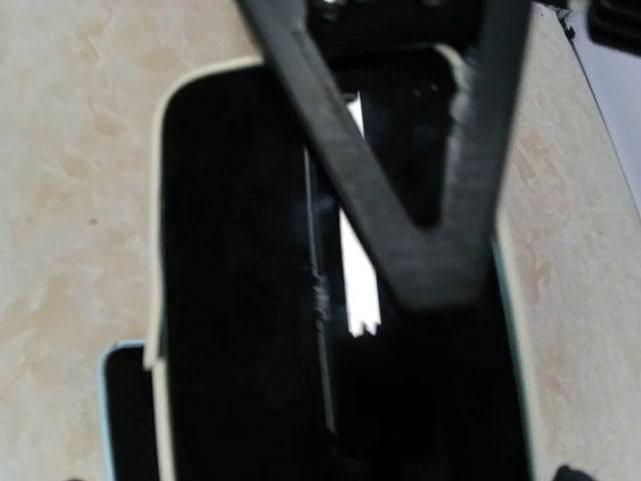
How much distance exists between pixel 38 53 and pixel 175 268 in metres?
0.286

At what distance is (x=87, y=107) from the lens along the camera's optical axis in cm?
30.5

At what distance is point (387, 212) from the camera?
0.307 ft

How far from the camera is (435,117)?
0.345 ft

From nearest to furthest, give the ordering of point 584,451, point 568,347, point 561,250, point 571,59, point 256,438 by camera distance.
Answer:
1. point 256,438
2. point 584,451
3. point 568,347
4. point 561,250
5. point 571,59

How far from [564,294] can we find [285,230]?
15.40 inches

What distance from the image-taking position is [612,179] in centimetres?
54.4

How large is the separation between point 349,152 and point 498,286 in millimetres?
38

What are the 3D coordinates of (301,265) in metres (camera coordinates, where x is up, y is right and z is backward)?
(-0.005, -0.003, -0.102)

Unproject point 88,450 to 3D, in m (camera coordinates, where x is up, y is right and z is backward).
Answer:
(-0.102, -0.111, -0.226)

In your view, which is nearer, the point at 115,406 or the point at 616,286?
the point at 115,406

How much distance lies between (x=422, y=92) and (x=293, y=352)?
0.061 m

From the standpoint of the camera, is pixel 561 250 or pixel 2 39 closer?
pixel 2 39

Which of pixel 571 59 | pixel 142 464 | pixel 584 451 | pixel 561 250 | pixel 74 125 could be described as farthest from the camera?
pixel 571 59

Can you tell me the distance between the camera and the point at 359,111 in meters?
0.108

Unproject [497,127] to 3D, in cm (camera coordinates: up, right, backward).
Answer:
(2.2, 3.5, -9.3)

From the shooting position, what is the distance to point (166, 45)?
13.90 inches

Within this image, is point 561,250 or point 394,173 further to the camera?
point 561,250

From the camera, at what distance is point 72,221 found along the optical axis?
271 mm

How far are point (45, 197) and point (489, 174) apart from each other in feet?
0.842

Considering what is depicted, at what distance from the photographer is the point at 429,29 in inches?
4.12

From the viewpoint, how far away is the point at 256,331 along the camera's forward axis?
0.099m

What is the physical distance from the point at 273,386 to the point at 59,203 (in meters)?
0.228
